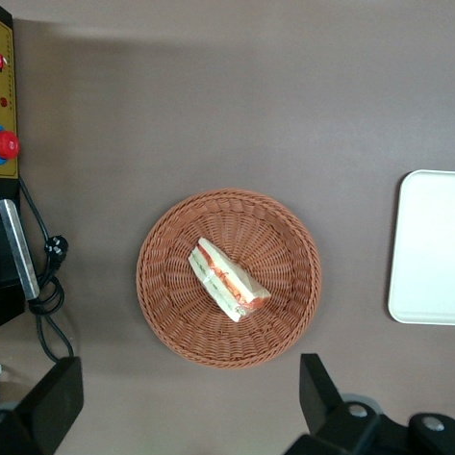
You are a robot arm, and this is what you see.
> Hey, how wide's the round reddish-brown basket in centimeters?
29.2 centimetres
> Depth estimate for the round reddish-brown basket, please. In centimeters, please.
63.2 centimetres
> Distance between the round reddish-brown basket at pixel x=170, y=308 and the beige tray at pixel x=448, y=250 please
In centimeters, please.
48.8 centimetres
